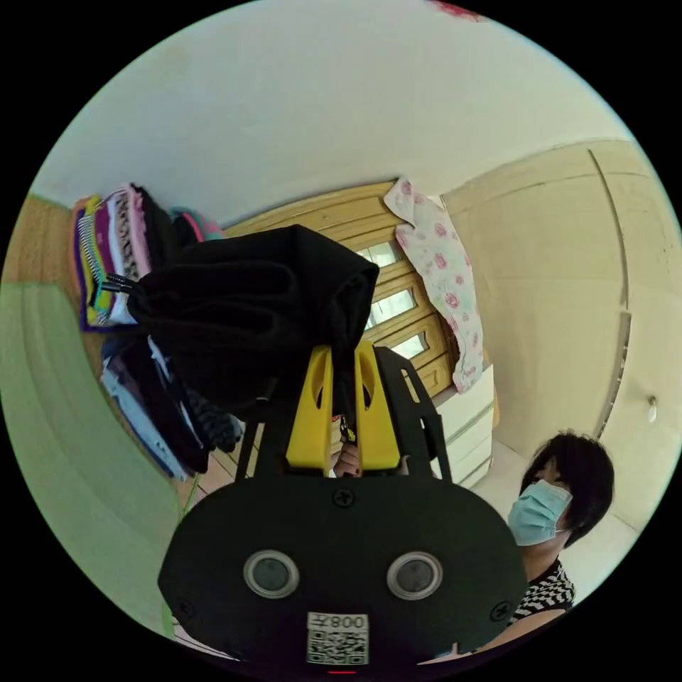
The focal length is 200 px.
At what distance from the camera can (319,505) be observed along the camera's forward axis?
0.146 feet

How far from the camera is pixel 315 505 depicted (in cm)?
4.5
